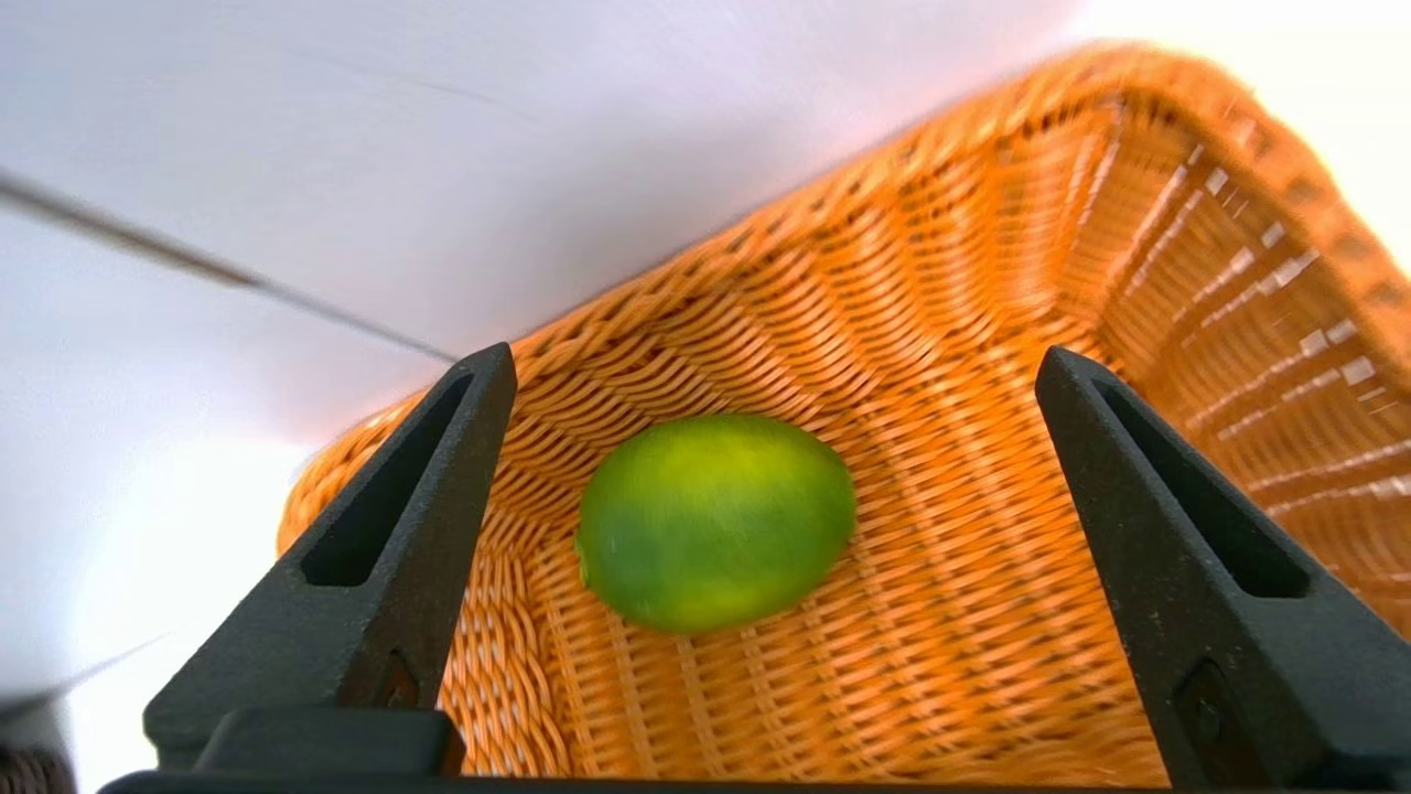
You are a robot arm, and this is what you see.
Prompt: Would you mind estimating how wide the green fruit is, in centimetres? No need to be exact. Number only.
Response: 9

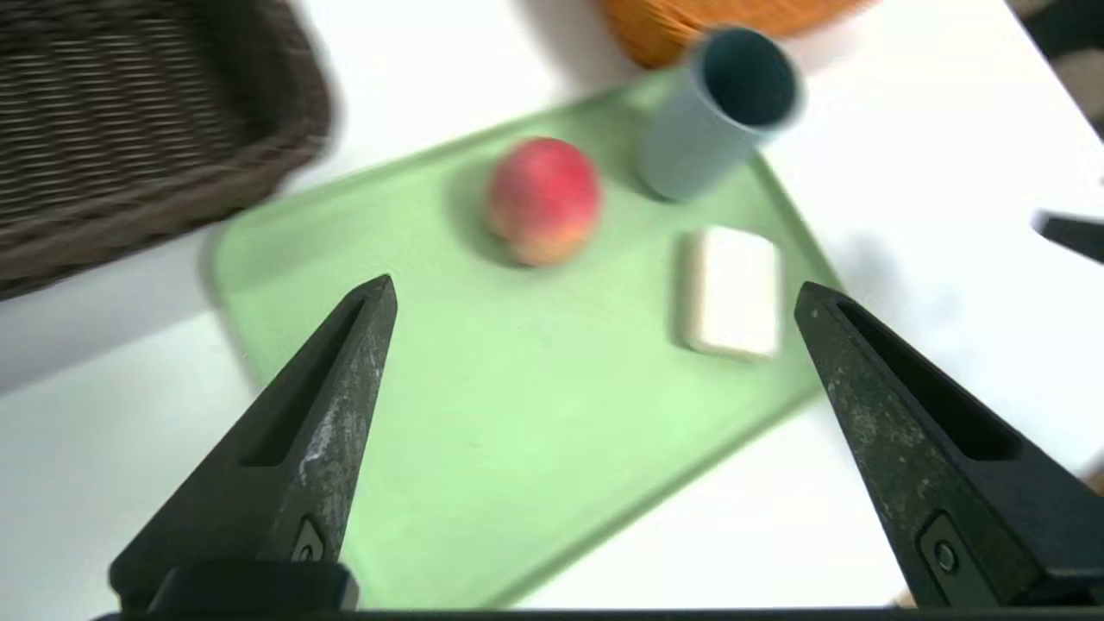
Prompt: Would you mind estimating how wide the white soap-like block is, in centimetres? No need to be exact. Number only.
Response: 7

